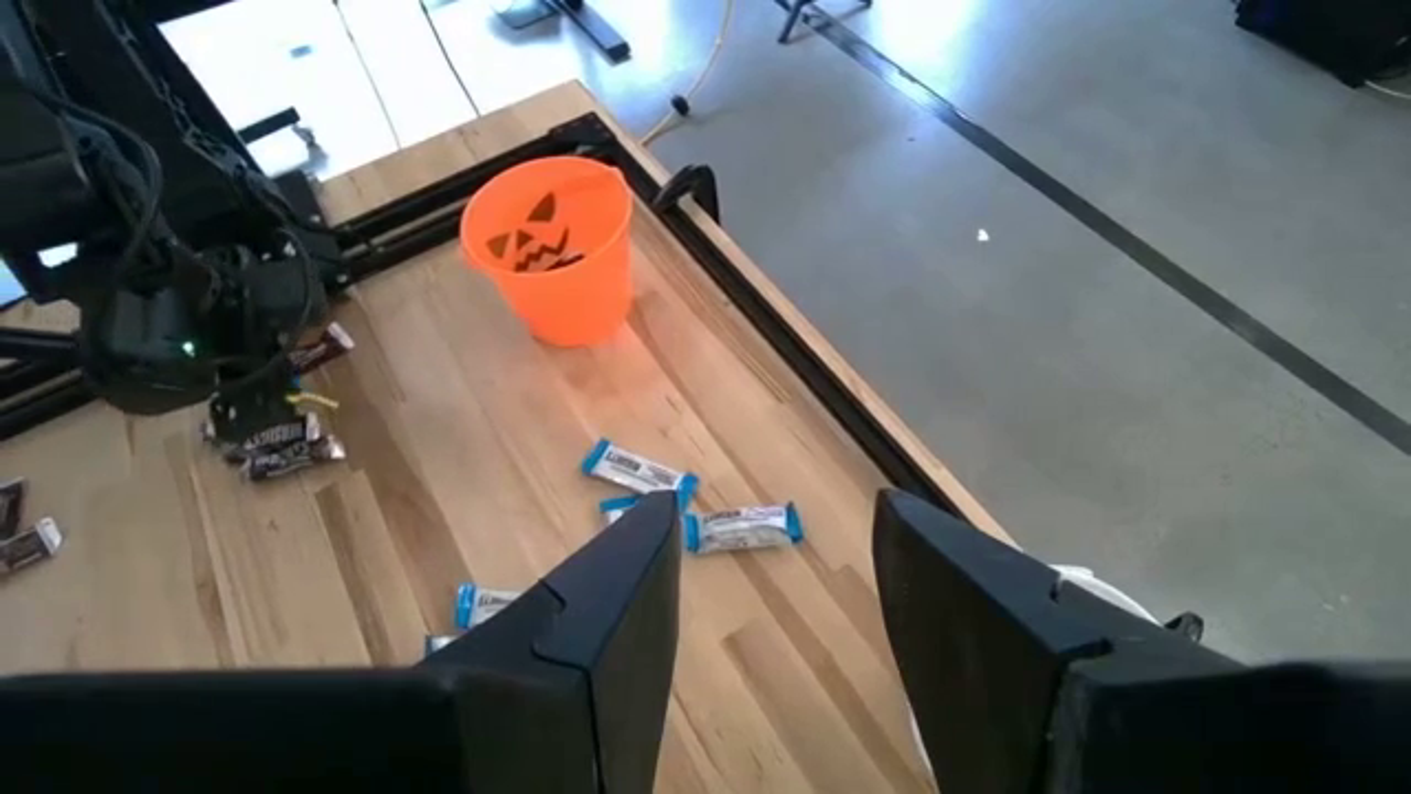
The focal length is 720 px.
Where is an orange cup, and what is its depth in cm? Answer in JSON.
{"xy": [545, 241], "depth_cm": 70.2}
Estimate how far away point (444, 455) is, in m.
0.617
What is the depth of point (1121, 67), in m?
2.295
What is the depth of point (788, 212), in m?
2.015
